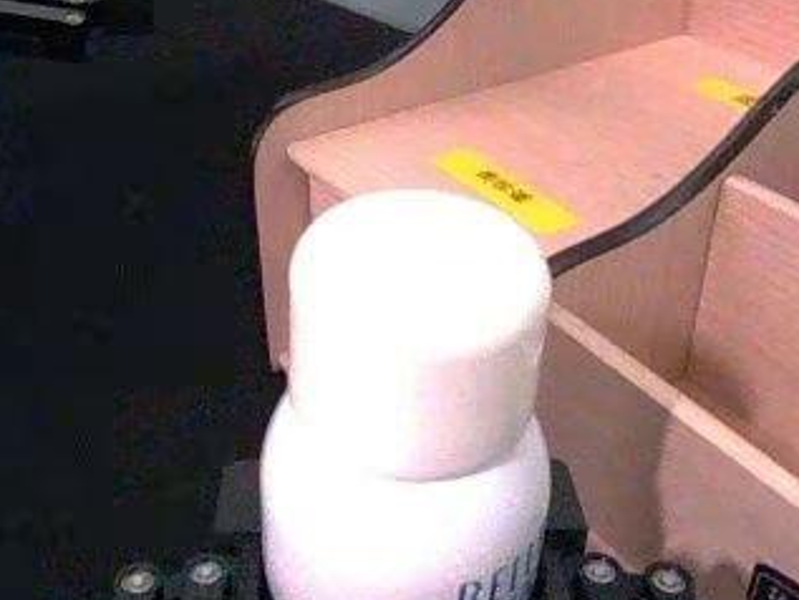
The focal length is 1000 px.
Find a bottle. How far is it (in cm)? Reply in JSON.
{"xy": [402, 460], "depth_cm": 12.2}
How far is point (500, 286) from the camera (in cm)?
12.0
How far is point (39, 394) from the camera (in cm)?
32.9
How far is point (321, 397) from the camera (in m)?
0.12
